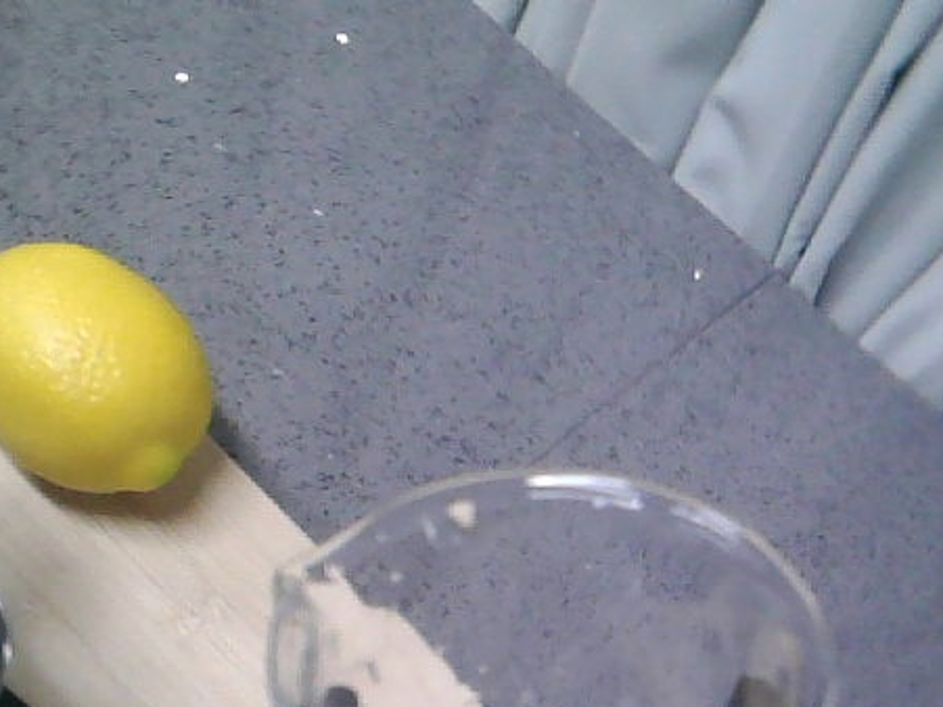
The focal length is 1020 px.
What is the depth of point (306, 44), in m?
0.513
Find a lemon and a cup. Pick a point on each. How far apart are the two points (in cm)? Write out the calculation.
Lemon: pixel (82, 371), depth ≈ 28.5 cm
Cup: pixel (553, 680), depth ≈ 12.3 cm
Gap in the image plane ≈ 14.1 cm
Depth gap = 28.5 - 12.3 = 16.2 cm
Distance = √(gap in the image plane² + depth gap²) = √(14.1² + 16.2²) = 21.5 cm
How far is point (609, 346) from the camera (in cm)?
47.6
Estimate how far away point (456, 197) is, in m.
0.493
